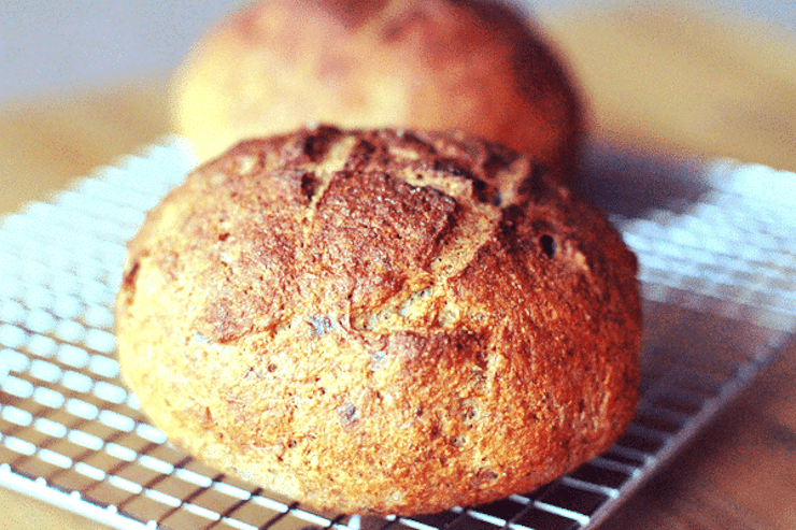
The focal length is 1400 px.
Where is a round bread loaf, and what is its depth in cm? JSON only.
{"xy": [383, 319], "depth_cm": 46.2}
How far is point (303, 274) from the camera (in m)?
0.466
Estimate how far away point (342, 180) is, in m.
0.493
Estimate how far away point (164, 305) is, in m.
0.486
